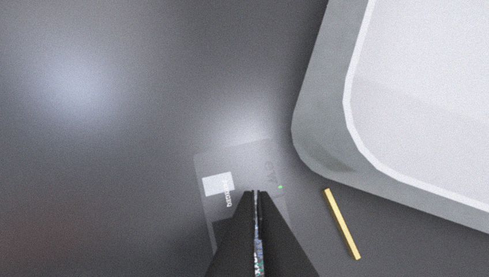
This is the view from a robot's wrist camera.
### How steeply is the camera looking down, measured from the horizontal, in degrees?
roughly 81°

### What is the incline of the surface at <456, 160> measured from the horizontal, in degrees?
roughly 0°

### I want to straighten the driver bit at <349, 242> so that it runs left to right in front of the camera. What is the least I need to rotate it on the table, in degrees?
roughly 66°

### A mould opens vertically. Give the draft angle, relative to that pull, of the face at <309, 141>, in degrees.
roughly 0°

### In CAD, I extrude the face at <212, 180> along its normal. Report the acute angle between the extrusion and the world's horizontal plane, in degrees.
roughly 90°

